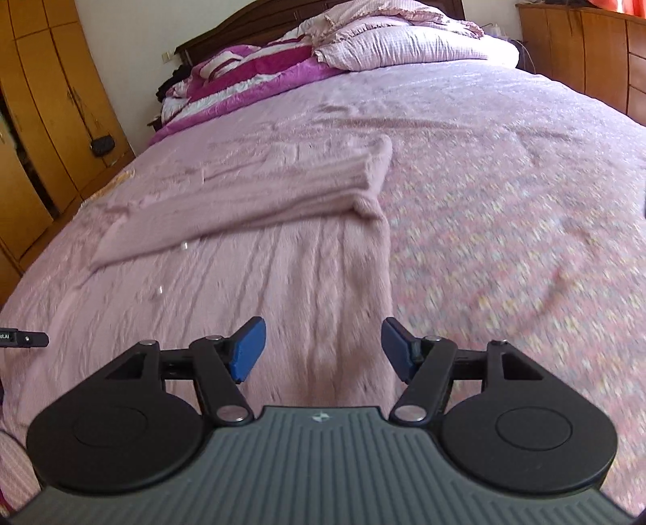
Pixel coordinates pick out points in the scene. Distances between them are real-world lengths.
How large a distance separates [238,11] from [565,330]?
237.6 cm

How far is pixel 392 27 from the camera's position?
3.369 ft

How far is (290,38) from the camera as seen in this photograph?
60.92 inches

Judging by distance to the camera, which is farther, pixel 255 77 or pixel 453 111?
pixel 255 77

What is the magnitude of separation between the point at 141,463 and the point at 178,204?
16.55 inches

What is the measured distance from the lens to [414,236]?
24.7 centimetres

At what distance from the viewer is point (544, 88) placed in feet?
1.794

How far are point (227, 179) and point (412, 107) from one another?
39.0 centimetres

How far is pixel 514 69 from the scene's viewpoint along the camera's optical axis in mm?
785

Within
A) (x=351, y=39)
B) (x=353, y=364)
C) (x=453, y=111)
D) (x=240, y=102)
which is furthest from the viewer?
(x=240, y=102)

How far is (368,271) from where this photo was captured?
0.226 meters

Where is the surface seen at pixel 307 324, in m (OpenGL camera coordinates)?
(-0.012, -0.050, -0.213)

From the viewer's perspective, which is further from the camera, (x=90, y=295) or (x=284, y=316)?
(x=90, y=295)

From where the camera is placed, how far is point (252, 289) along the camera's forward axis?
252 millimetres

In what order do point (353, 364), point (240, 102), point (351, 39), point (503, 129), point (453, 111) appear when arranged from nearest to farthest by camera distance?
point (353, 364)
point (503, 129)
point (453, 111)
point (351, 39)
point (240, 102)

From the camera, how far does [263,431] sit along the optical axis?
2.01 inches

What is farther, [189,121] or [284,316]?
[189,121]

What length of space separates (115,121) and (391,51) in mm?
2476

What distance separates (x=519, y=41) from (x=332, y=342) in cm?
251.8

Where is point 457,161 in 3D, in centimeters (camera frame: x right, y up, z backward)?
(16.3, 11.4, -33.0)

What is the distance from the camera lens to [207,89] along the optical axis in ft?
5.218

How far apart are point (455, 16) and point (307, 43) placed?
1096 millimetres

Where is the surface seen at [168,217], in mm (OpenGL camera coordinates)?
(-218, 52, -382)
